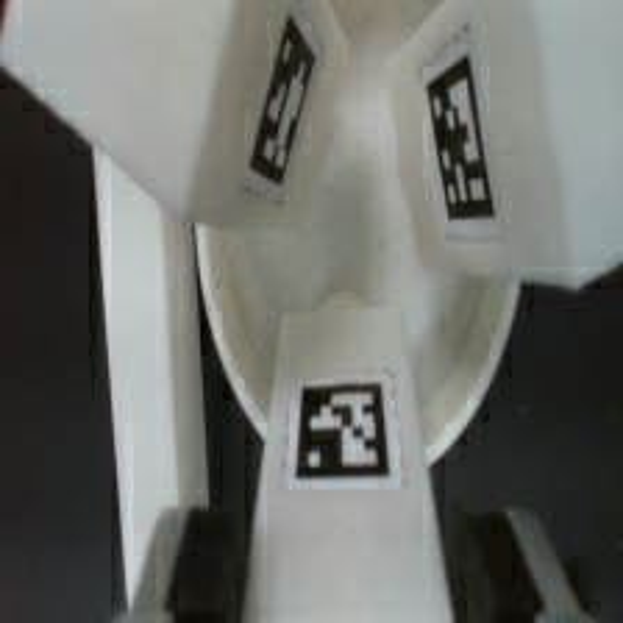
- the spot at pixel (171, 151) z-depth: 0.07 meters.
- closer: the spot at pixel (499, 460) or the spot at pixel (240, 51): The spot at pixel (240, 51).
- the spot at pixel (107, 254) distance from lens: 0.14 meters.
- depth reading for the spot at pixel (349, 37): 0.15 meters.
- camera range to the spot at pixel (304, 538): 0.07 meters.
- measured depth of the spot at pixel (146, 120): 0.07 meters.
- est. distance the spot at pixel (146, 120) to the spot at pixel (304, 538): 0.05 meters.
